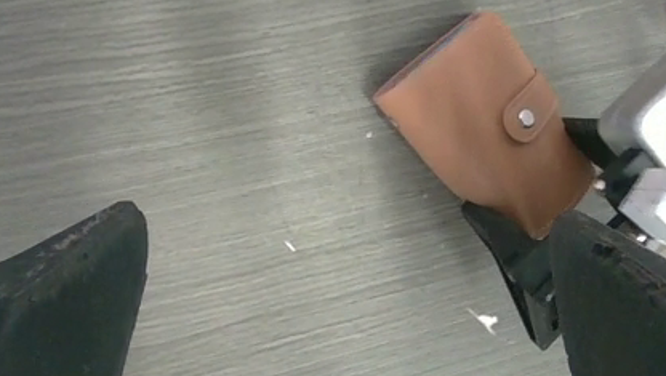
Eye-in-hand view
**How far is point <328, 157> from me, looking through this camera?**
13.9 in

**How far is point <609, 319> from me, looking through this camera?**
4.4 in

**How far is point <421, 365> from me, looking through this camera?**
15.2 in

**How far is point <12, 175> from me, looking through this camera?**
12.7 in

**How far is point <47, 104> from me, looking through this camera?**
12.6 in

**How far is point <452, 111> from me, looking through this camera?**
13.3 in

